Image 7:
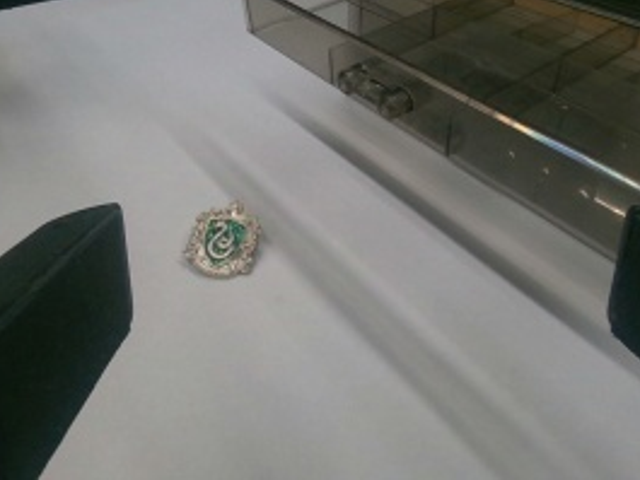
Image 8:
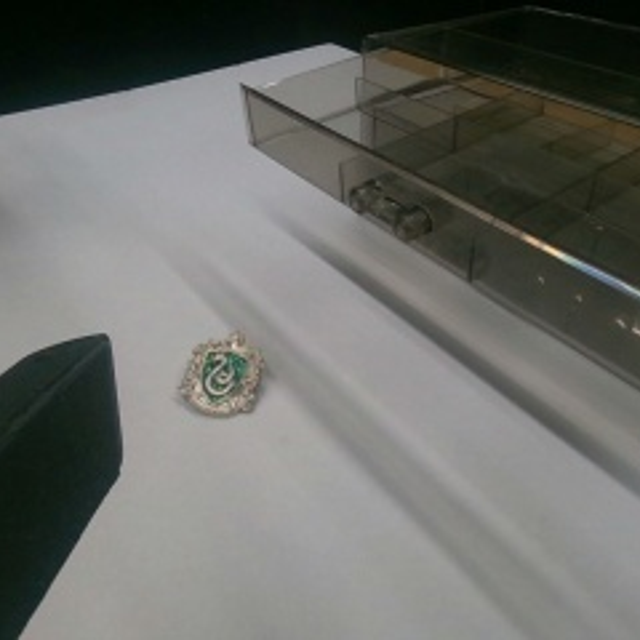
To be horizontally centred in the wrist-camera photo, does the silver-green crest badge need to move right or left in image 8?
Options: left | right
right
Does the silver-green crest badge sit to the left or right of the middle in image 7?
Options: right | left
left
